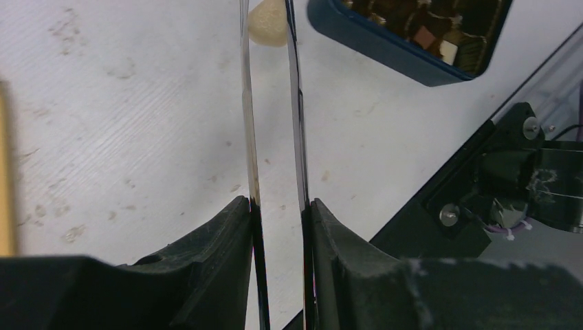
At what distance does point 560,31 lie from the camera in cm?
39.5

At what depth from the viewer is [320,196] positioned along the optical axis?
1.071 ft

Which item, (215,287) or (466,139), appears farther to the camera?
(466,139)

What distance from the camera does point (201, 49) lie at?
10.73 inches

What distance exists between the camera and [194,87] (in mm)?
275

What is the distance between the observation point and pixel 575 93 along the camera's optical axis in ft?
1.367

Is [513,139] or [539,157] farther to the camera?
[513,139]

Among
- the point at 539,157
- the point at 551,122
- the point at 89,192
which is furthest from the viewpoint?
the point at 551,122

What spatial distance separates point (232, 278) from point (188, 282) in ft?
0.133

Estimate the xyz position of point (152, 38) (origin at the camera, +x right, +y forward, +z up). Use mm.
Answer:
(-121, 260, 115)

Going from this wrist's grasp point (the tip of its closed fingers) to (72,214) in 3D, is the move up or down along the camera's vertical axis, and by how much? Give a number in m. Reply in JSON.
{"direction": "down", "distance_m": 0.023}

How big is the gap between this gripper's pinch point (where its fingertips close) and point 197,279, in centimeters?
8.8

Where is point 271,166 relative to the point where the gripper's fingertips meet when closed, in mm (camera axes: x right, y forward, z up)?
(-14, 157, 20)

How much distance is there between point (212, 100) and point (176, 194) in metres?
0.095

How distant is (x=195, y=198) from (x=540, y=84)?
46.6 cm

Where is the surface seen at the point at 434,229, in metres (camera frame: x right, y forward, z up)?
(0.182, 0.372, -0.077)

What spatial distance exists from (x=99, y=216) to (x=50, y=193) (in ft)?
0.140

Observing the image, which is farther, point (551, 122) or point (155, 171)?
point (551, 122)

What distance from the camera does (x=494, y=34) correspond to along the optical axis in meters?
0.297

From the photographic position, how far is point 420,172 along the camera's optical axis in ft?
1.182

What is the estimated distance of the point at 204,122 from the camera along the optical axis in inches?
11.10

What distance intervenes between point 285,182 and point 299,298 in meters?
0.135

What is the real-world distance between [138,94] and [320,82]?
6.88 inches

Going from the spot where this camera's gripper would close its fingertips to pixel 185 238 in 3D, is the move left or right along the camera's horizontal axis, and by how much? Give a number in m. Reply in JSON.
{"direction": "left", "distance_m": 0.027}

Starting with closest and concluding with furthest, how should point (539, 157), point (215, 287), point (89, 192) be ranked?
point (215, 287) < point (89, 192) < point (539, 157)

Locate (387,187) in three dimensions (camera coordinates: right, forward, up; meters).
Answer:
(0.115, 0.350, -0.022)

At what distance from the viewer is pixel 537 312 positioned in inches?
1.15
